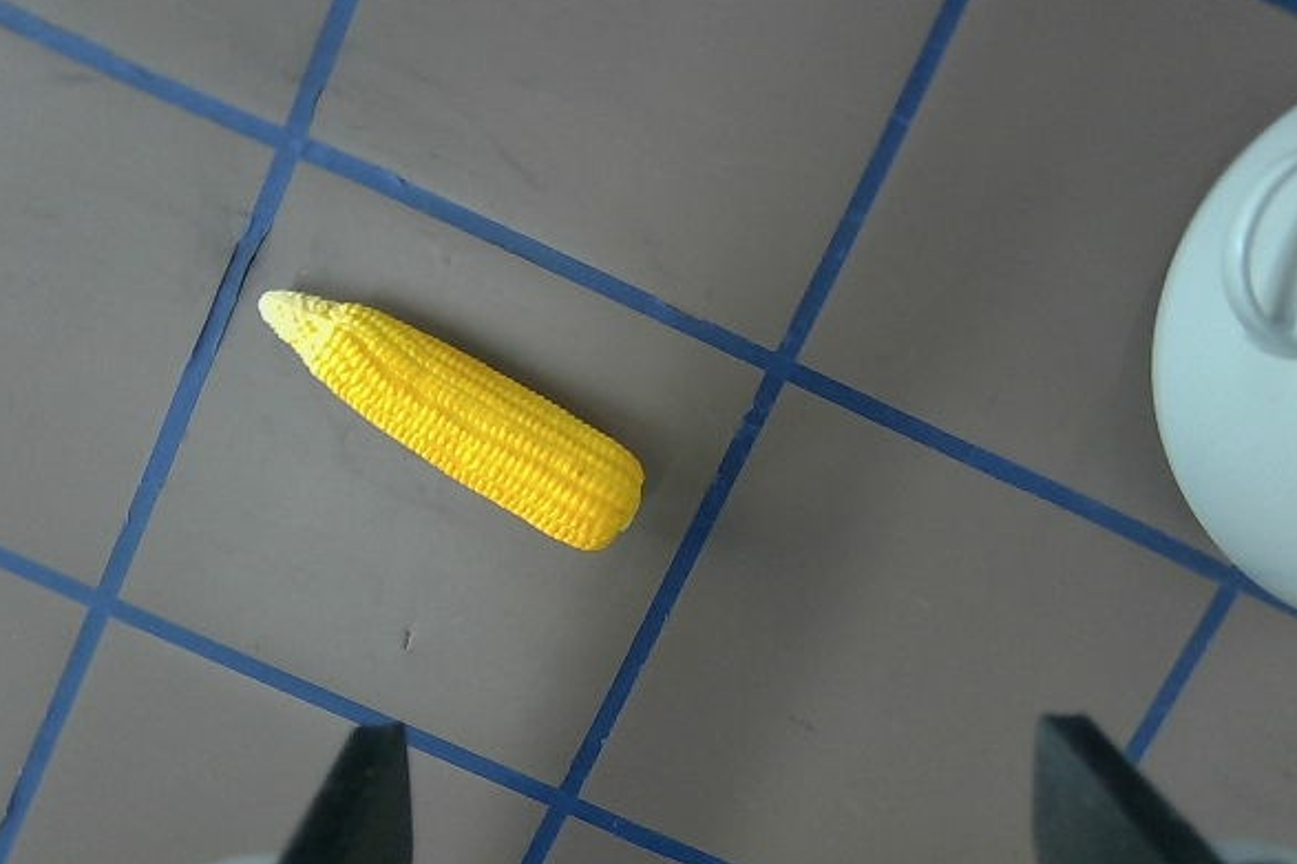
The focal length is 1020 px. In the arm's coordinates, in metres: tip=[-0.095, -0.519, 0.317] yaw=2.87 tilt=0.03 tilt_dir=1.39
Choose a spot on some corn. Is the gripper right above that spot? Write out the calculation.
Corn: pixel (491, 434)
Where the gripper would land: (658, 410)
Offset right in the picture ≈ -0.071 m
Offset up in the picture ≈ -0.002 m
Picture right, in the arm's axes = (cos(yaw), sin(yaw)) = (cos(2.87), sin(2.87)) = (-0.963, 0.268)
Picture up, in the arm's axes = (-sin(yaw), cos(yaw)) = (-0.268, -0.963)
Move = offset right * picture right + offset up * picture up = -0.071 * (-0.963, 0.268) + (-0.002) * (-0.268, -0.963) = (0.069, -0.017) m
New position = tip + move = (-0.095, -0.519) + (0.069, -0.017) = (-0.026, -0.536) m
Length of the move = sqrt(0.069^2 + (-0.017)^2) = 0.071 m
Lined up (within 0.02 m)? 0.071 >= 0.02, so no
